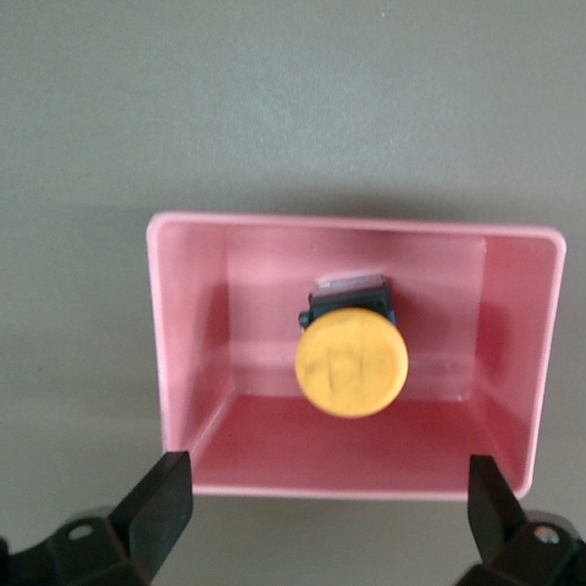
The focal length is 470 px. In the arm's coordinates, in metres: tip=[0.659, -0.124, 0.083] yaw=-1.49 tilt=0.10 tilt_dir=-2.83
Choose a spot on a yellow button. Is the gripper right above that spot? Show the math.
Yellow button: pixel (350, 359)
Spot straight below the gripper: (339, 376)
Gap right in the image ≈ 0.007 m
Gap up in the image ≈ 0.039 m
Image right, in the arm's axes = (cos(yaw), sin(yaw)) = (cos(-1.49), sin(-1.49)) = (0.081, -0.997)
Image up, in the arm's axes = (-sin(yaw), cos(yaw)) = (0.997, 0.081)
Move = gap right × image right + gap up × image up = 0.007 × (0.081, -0.997) + 0.039 × (0.997, 0.081) = (0.039, -0.004) m
Goal = tip + move = (0.659, -0.124) + (0.039, -0.004) = (0.698, -0.128) m
Length of the move = √(0.039² + (-0.004)²) = 0.039 m
Lined up (within 0.02 m)? 0.039 ≥ 0.02, so no
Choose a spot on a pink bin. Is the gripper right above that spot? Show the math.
Pink bin: pixel (233, 277)
Spot straight below the gripper: (339, 376)
Gap right in the image ≈ -0.050 m
Gap up in the image ≈ 0.053 m
Image right, in the arm's axes = (cos(yaw), sin(yaw)) = (cos(-1.49), sin(-1.49)) = (0.081, -0.997)
Image up, in the arm's axes = (-sin(yaw), cos(yaw)) = (0.997, 0.081)
Move = gap right × image right + gap up × image up = -0.050 × (0.081, -0.997) + 0.053 × (0.997, 0.081) = (0.049, 0.054) m
Goal = tip + move = (0.659, -0.124) + (0.049, 0.054) = (0.708, -0.070) m
Length of the move = √(0.049² + 0.054²) = 0.073 m
Lined up (within 0.02 m)? 0.073 ≥ 0.02, so no
